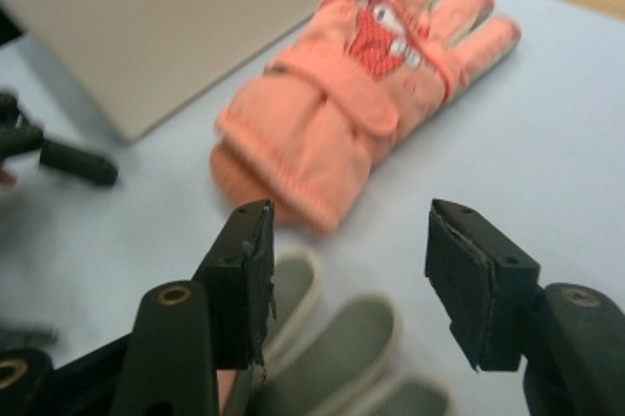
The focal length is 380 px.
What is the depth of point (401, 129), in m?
0.194
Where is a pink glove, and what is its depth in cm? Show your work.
Position in the image: (384, 56)
Edges: (299, 40), (400, 139)
Span in pixels = √((400 − 299)² + (139 − 40)²) = 141 px
Real span ≈ 7.3 cm
Distance = focal length × real span ÷ span in pixels = 380 × 7.3 ÷ 141 = 19.7 cm
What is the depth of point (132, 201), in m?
0.225
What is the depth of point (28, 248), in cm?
21.9
